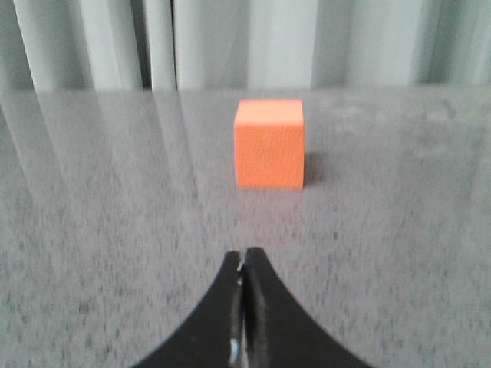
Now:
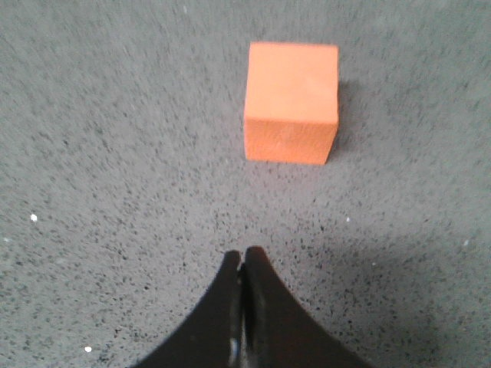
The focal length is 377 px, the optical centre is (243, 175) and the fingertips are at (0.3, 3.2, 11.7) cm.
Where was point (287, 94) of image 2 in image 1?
[266, 115]
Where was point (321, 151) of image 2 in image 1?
[297, 166]
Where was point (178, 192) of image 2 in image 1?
[180, 213]
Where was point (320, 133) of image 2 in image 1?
[293, 139]
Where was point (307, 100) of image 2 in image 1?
[281, 117]
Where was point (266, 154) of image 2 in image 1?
[253, 176]
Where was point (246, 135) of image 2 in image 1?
[236, 149]
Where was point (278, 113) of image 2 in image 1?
[260, 121]
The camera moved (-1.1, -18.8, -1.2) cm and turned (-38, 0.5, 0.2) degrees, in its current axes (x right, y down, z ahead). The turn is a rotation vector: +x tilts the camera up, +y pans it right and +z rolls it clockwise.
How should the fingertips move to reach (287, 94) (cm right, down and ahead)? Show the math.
In image 1: (266, 115)
Lens distortion: small
Without the rotation = (266, 115) rotated by (38, -0.5, -0.2) degrees = (271, -230)
Disparity in y = -230 - 94 = -324 px
Pixels from centre = -230 - 175 = -405 px
Depth = (focal length × move down - pixels from centre × move ahead) / disparity = (377 × (-18.8) - (-405) × (-1.2)) / (-324) = (-7087.6 - 486) / (-324) = -7573.6 / (-324) = 23.4 cm
Right of the camera = (x - centre x) × depth / focal length = (287 - 243) × 23.4 / 377 = 2.7 cm
Down from the camera = (y - centre y) × depth / focal length = (94 - 175) × 23.4 / 377 = -5.0 cm
Offset = (right, down, depth) - fingertips = (2.7, -5.0, 23.4) - (0.3, 3.2, 11.7) = (2.4, -8.2, 11.7) cm
Between the fingers? no
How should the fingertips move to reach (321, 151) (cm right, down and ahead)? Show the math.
In image 1: (297, 166)
Lens distortion: small
Without the rotation = (297, 166) rotated by (38, -0.5, -0.2) degrees = (308, -134)
Disparity in y = -134 - 151 = -285 px
Pixels from centre = -134 - 175 = -309 px
Depth = (focal length × move down - pixels from centre × move ahead) / disparity = (377 × (-18.8) - (-309) × (-1.2)) / (-285) = (-7087.6 - 370.8) / (-285) = -7458.4 / (-285) = 26.2 cm
Right of the camera = (x - centre x) × depth / focal length = (321 - 243) × 26.2 / 377 = 5.4 cm
Down from the camera = (y - centre y) × depth / focal length = (151 - 175) × 26.2 / 377 = -1.7 cm
Offset = (right, down, depth) - fingertips = (5.4, -1.7, 26.2) - (0.3, 3.2, 11.7) = (5.1, -4.9, 14.5) cm
Between the fingers? no
